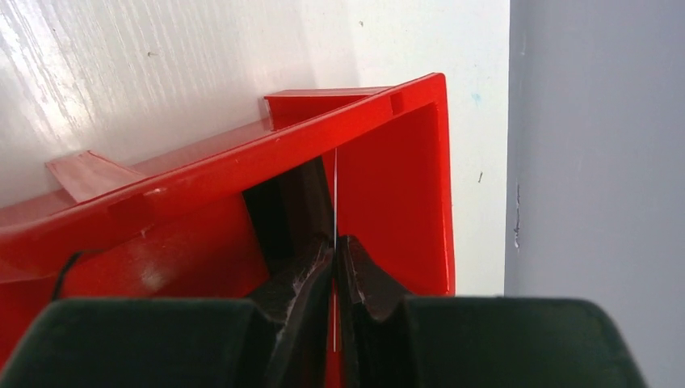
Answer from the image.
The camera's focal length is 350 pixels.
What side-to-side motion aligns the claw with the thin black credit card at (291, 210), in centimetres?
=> Left: 2.1 centimetres
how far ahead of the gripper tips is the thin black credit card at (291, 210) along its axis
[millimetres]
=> ~21 millimetres
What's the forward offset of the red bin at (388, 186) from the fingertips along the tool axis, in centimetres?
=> ~3.1 centimetres
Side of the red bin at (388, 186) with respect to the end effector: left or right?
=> Right
